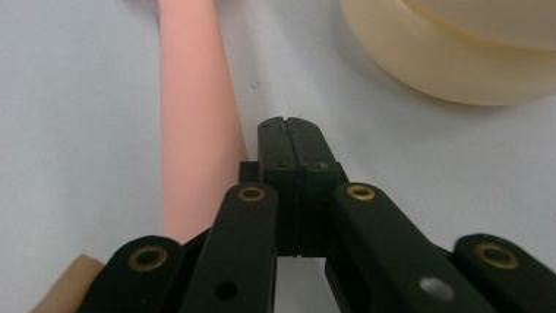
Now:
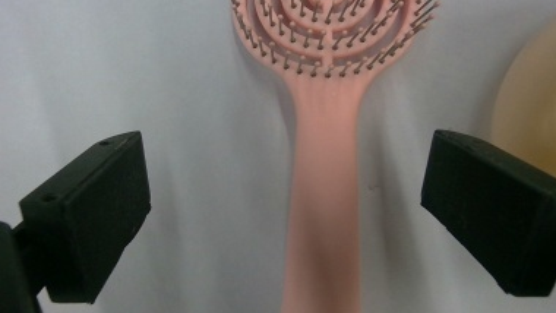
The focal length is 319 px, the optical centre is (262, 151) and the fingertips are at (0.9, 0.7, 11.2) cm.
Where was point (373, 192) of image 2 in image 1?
[256, 90]
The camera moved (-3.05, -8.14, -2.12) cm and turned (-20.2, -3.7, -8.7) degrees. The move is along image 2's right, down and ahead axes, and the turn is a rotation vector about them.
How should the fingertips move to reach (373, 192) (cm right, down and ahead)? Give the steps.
In image 1: (256, 90)
Lens distortion: small
With the camera's turn undone = (256, 90) rotated by (20.2, 3.7, 8.7) degrees = (298, -39)
Shift in y = -39 - 192 = -231 px
Pixels from centre = -39 - 151 = -190 px
Depth = (focal length * move down - pixels from centre * move ahead) / shift = (319 * (-8.14) - (-190) * (-2.12)) / (-231) = (-2596.66 - 402.8) / (-231) = -2999.46 / (-231) = 13.0 cm
Right of the camera = (x - centre x) * depth / focal length = (373 - 262) * 13.0 / 319 = 4.5 cm
Down from the camera = (y - centre y) * depth / focal length = (192 - 151) * 13.0 / 319 = 1.7 cm
From the fingertips = (right, down, depth) - fingertips = (4.5, 1.7, 13.0) - (0.9, 0.7, 11.2) = (3.6, 1.0, 1.8) cm
Between the fingers? maybe
